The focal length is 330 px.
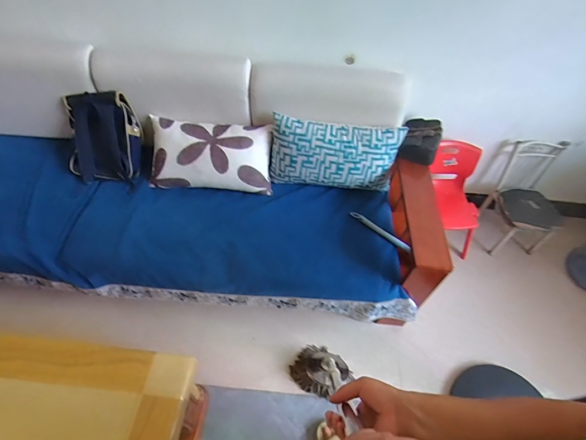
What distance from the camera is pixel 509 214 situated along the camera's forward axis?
4.987 feet

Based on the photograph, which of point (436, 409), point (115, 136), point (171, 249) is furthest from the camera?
point (115, 136)

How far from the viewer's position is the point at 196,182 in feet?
4.15

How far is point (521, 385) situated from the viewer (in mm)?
1235

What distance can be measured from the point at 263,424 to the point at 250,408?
0.07 m

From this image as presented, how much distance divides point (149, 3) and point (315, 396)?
4.959 ft

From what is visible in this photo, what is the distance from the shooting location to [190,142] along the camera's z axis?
1225 millimetres

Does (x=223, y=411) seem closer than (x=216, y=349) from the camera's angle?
Yes

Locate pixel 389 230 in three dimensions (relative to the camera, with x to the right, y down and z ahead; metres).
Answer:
(0.365, 0.041, 1.241)

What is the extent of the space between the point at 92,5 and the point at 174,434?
4.386 feet

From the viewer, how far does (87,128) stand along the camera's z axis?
4.154ft

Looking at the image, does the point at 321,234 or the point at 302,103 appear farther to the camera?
the point at 302,103

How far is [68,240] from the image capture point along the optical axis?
3.750ft

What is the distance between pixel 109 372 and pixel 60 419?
4.82 inches

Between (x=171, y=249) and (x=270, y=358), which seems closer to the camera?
(x=171, y=249)

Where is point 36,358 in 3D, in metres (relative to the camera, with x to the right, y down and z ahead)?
(-0.632, 0.342, 0.807)

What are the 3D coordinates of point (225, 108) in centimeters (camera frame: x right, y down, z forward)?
(-27.5, -45.6, 133.9)

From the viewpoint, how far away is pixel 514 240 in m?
1.69

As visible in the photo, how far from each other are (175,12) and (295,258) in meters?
0.96

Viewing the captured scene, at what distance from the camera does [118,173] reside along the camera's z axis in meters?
1.30

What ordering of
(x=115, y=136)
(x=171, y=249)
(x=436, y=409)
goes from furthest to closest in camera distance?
(x=115, y=136) → (x=171, y=249) → (x=436, y=409)

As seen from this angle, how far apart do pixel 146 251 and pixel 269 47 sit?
88.5 cm

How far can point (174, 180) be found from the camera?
1.27 meters
